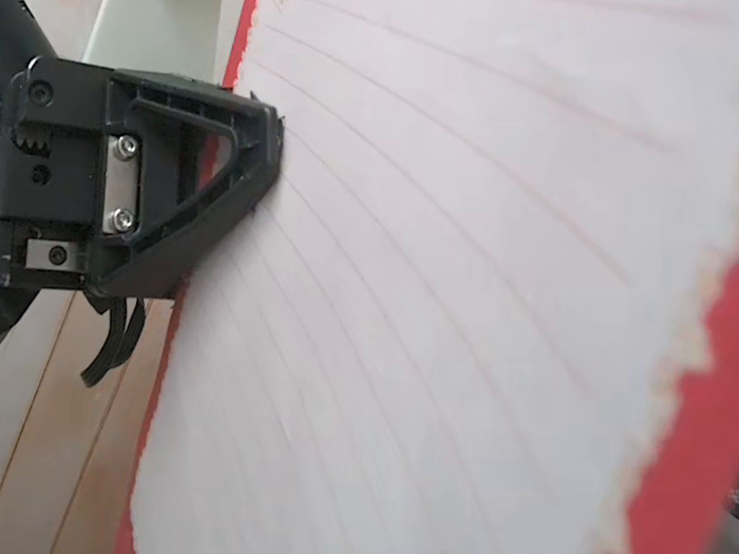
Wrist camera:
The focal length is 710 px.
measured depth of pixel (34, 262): 8.3 in
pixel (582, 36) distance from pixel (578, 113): 0.3 in
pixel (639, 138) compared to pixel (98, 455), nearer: pixel (639, 138)
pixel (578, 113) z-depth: 3.0 in
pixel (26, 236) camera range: 8.2 in
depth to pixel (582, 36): 3.0 in
